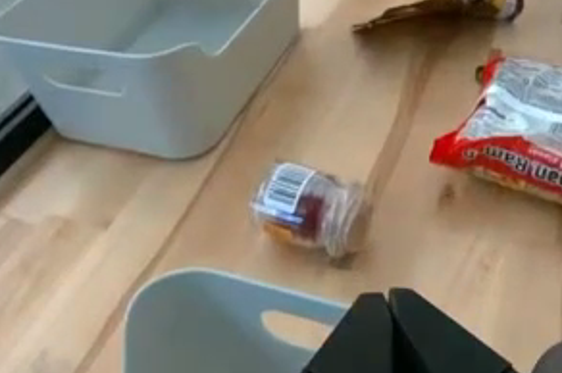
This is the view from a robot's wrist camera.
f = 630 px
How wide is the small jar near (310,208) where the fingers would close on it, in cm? 3.8 cm
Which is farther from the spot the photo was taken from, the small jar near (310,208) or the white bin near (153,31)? the white bin
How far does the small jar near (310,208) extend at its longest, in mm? 57 mm
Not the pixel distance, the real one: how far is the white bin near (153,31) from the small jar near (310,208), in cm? 27.0 cm
